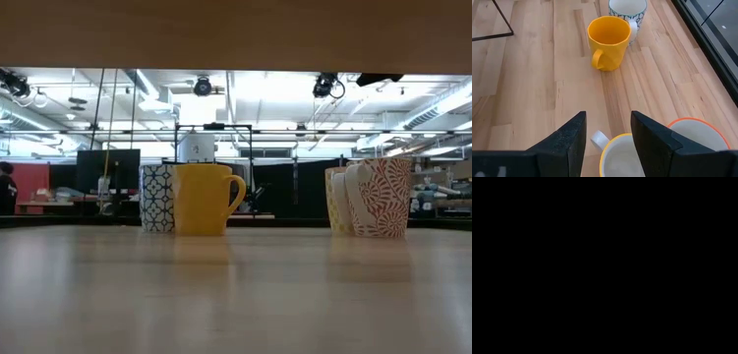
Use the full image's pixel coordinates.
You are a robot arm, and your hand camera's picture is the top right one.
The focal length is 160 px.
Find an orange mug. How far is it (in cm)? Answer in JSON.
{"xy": [608, 36], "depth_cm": 37.6}
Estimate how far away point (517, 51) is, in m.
0.437
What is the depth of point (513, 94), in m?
0.371
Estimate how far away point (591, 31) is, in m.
0.341
